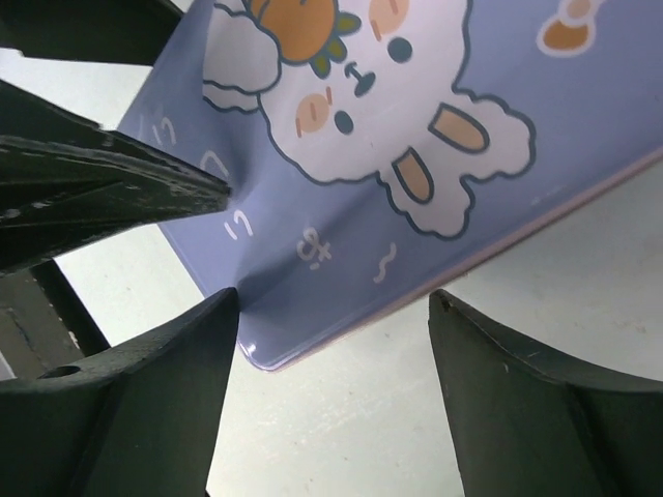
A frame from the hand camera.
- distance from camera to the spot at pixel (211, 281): 15.3 centimeters
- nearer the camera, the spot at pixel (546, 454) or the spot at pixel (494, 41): the spot at pixel (546, 454)
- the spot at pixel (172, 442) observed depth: 9.1 centimeters
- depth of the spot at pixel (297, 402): 22.7 centimeters
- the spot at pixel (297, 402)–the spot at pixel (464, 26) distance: 19.8 centimeters
